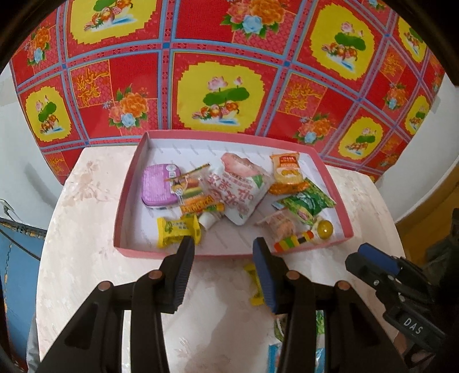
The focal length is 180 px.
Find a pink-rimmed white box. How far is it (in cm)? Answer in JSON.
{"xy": [188, 149], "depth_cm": 25.6}
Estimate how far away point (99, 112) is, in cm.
18.8
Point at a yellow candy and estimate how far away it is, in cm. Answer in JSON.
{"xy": [324, 227], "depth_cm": 20.1}
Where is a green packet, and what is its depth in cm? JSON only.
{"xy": [306, 203], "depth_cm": 20.4}
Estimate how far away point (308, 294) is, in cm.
6.1
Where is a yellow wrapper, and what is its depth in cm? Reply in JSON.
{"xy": [172, 231], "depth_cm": 16.3}
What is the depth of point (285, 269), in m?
0.082
